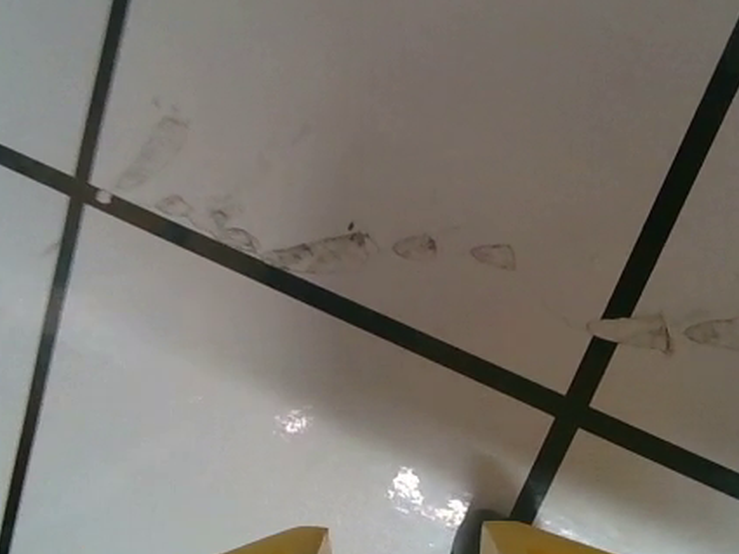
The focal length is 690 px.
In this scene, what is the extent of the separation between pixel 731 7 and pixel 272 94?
71 mm

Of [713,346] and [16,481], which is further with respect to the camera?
[16,481]

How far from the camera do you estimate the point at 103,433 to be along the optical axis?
141mm

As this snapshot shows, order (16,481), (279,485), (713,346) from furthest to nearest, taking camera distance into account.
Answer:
(16,481), (279,485), (713,346)

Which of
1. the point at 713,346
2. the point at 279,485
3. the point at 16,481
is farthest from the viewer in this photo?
the point at 16,481

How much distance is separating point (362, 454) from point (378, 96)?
6.2 centimetres

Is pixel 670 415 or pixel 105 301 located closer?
pixel 670 415

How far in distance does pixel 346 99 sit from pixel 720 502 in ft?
0.28

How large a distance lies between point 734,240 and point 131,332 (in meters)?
0.11

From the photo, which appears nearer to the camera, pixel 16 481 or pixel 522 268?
pixel 522 268

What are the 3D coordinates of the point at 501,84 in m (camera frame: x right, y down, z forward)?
(0.020, -0.029, 0.105)

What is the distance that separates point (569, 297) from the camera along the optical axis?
106mm

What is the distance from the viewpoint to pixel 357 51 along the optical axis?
0.11 m

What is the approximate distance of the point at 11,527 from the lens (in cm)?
15.4

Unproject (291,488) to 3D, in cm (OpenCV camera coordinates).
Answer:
(-1.5, 4.0, 12.7)

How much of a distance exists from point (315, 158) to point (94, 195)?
47 millimetres

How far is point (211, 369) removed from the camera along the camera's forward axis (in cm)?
13.0

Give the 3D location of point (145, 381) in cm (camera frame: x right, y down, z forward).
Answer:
(-4.4, 2.1, 13.5)

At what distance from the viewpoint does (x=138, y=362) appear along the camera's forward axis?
13.5 centimetres

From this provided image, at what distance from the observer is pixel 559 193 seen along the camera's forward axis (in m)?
0.10

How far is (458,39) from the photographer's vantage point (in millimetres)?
106

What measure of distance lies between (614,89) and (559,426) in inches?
2.07

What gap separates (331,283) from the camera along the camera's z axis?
0.12 metres
